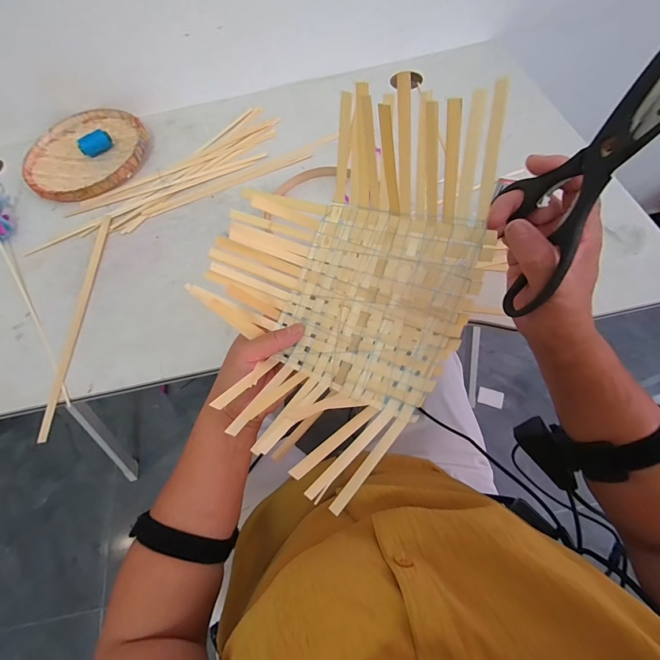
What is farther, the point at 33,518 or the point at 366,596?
the point at 33,518

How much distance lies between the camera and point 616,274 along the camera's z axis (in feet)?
1.402

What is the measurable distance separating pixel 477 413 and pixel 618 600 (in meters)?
0.903

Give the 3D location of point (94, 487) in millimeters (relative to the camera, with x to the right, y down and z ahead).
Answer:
(-733, 490, 1057)

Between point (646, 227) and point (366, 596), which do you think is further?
point (646, 227)

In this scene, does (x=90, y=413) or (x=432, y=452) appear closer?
(x=432, y=452)

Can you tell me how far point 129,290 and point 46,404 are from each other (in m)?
0.171

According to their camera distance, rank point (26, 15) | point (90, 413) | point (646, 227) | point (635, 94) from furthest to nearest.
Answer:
point (90, 413)
point (26, 15)
point (646, 227)
point (635, 94)

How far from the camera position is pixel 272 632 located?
0.197 m

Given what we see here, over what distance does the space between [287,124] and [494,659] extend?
0.700 metres

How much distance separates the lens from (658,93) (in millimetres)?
177

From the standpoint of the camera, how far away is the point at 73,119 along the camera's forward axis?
63.7 centimetres

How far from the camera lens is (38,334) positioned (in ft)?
1.488

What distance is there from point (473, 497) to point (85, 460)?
1250 mm

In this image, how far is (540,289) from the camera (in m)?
0.243

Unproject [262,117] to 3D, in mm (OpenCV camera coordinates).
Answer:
(-122, -386, 617)

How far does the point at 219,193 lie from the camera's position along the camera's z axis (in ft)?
1.786

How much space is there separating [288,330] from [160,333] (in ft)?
0.703

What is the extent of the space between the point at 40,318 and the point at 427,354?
20.27 inches

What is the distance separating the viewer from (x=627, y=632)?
6.83 inches

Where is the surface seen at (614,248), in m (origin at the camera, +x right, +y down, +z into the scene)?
(0.356, -0.101, 0.425)

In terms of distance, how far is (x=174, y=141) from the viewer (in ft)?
2.040

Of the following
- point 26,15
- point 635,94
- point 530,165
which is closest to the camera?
point 635,94
